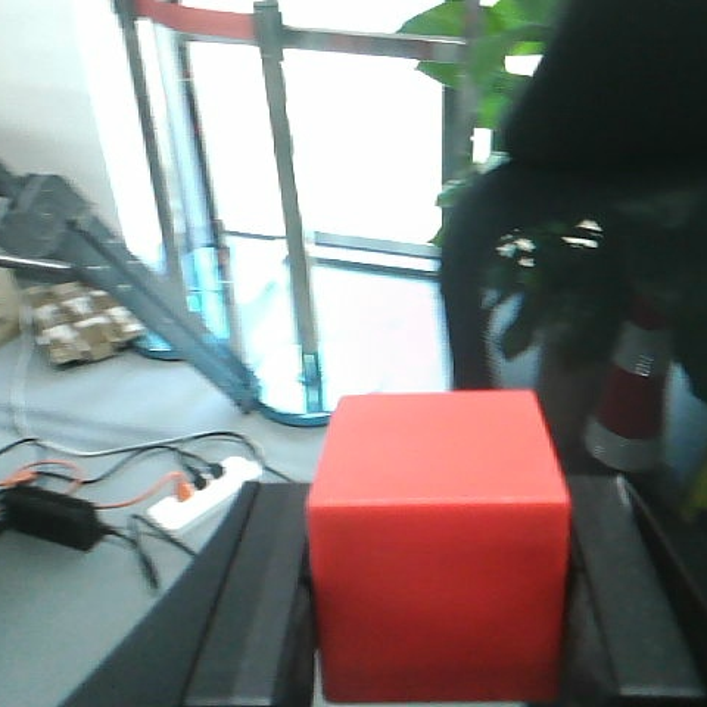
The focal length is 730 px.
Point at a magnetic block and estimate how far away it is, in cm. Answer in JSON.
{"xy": [438, 547], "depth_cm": 9.5}
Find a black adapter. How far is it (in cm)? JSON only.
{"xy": [52, 519], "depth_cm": 129.4}
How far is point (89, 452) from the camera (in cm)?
149.1
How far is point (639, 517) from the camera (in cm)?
9.9
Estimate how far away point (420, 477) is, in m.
0.098
